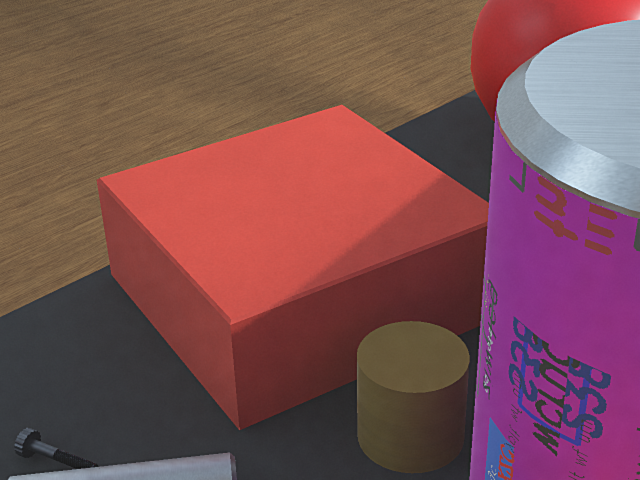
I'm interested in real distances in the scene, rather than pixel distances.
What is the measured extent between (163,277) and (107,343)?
0.106ft

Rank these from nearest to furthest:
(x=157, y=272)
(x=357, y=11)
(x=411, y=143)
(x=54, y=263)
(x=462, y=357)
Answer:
(x=462, y=357) < (x=157, y=272) < (x=411, y=143) < (x=54, y=263) < (x=357, y=11)

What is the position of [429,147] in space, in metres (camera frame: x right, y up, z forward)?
(0.041, 0.034, 0.405)

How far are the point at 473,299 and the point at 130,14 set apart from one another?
2469 mm

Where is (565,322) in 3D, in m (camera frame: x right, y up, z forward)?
(0.036, -0.012, 0.159)

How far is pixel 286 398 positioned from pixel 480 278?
0.212ft

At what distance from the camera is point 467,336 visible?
31.0 centimetres

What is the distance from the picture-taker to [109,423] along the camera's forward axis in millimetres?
284

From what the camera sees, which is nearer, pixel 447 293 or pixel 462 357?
pixel 462 357

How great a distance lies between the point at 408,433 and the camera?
10.20 inches

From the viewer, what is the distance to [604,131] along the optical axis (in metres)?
0.153

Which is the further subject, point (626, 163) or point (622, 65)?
point (622, 65)

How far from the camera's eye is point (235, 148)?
33.3 cm

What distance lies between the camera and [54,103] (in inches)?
88.59

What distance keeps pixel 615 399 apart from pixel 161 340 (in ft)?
0.580

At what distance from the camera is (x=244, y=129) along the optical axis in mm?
2132

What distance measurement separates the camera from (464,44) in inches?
96.57
